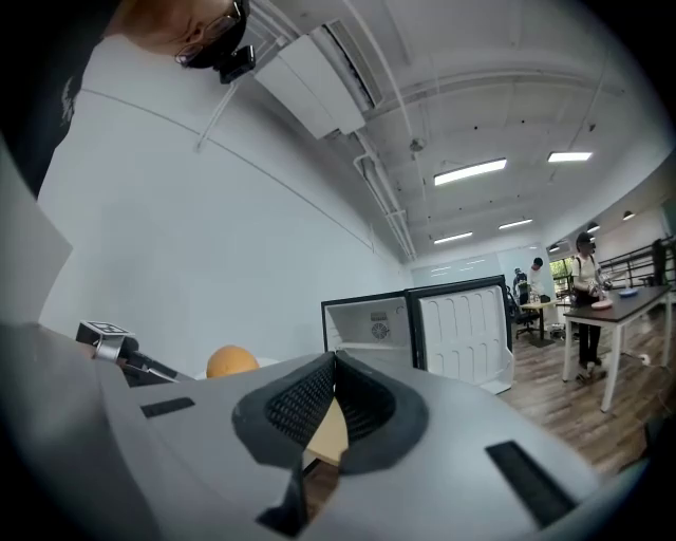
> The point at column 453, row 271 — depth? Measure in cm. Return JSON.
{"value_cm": 389.1}
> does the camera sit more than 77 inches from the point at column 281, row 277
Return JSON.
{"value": false}
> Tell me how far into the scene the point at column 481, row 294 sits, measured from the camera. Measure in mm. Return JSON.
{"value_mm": 423}
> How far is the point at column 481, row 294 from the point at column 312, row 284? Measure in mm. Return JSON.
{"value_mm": 962}
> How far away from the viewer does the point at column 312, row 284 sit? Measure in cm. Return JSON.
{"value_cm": 112.0}
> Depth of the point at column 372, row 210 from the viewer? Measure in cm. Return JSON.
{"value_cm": 291.1}
